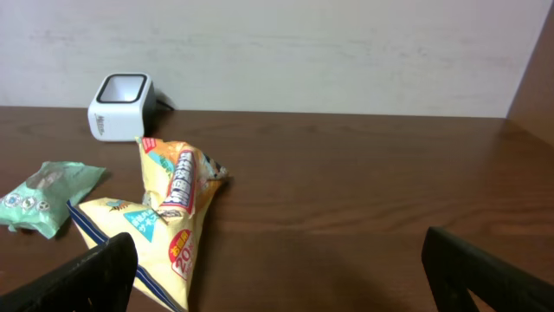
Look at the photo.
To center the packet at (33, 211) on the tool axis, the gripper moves 251 mm left and 102 mm down.
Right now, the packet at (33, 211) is 317 mm from the gripper tips.
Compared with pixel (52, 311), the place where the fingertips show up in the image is higher.
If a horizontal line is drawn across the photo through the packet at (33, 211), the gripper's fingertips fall below it.
